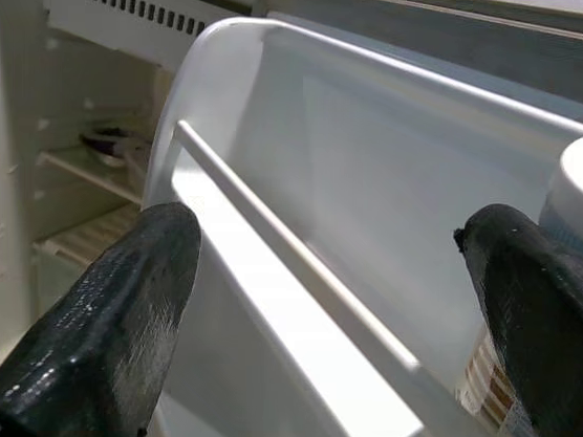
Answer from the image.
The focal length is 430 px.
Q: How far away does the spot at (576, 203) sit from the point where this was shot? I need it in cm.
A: About 8.7 cm from the camera.
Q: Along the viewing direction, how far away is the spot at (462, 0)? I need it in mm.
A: That's 227 mm.
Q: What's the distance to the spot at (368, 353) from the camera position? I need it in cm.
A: Estimated at 13.7 cm.
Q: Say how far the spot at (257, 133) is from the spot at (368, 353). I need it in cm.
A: Around 22.3 cm, point to point.
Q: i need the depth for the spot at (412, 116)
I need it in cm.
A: It's 20.9 cm away.
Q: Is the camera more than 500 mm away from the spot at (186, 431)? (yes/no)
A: no
